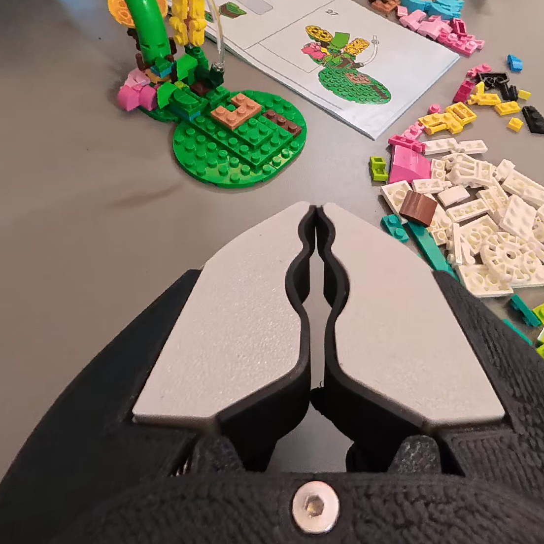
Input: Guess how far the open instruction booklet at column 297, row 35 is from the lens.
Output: It's roughly 27.5 centimeters from the lens.
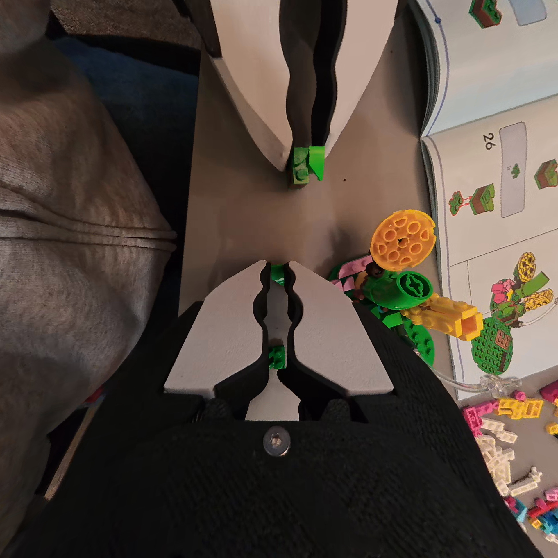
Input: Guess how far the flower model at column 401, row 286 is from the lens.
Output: It's roughly 10.6 centimeters from the lens.
